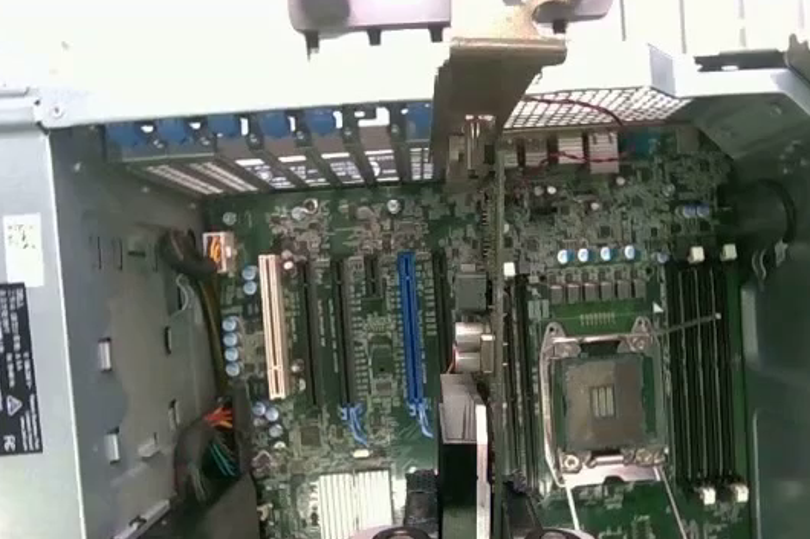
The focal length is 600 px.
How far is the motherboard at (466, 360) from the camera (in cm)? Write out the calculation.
Physical span ~ 31.7 cm
Opposite edges: (226, 373), (739, 346)
Span in pixels = sqrt((739 - 226)**2 + (373 - 346)**2) = 514 px
Depth = focal length * physical span / span in pixels = 600 * 31.7 / 514 = 37.0 cm
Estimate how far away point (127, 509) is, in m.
0.257
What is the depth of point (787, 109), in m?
0.249
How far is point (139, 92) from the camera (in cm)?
21.5
